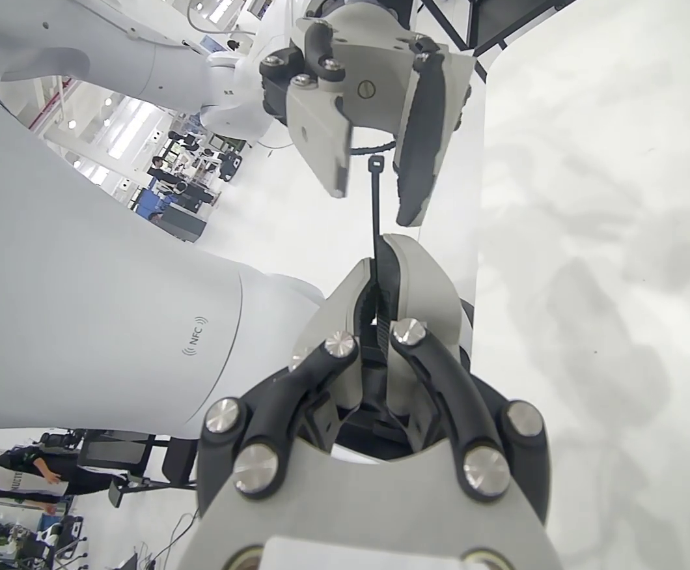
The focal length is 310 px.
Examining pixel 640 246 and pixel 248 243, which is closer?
pixel 640 246

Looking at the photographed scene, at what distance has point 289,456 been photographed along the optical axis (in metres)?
0.07

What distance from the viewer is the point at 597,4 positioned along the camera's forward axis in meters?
0.28

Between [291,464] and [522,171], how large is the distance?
0.33 metres

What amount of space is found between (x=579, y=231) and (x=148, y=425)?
0.45 m

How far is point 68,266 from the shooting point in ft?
0.82

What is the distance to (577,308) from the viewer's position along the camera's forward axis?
21.7 centimetres

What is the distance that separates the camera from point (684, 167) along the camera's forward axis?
185 mm

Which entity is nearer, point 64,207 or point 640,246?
point 640,246

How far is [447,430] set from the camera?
67 millimetres

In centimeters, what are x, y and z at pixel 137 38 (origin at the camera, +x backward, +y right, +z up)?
(-30.4, -22.5, 26.3)

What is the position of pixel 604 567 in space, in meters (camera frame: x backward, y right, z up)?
(-0.159, 0.144, -0.160)

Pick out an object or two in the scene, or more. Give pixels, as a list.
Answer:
- black zip tie (374, 208)

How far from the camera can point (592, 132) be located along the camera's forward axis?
0.810ft

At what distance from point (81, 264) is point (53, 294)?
3.1cm

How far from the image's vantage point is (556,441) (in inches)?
7.94

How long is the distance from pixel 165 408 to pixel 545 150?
0.46 meters

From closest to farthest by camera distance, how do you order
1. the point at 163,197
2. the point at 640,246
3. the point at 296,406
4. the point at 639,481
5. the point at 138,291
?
the point at 296,406 → the point at 639,481 → the point at 640,246 → the point at 138,291 → the point at 163,197
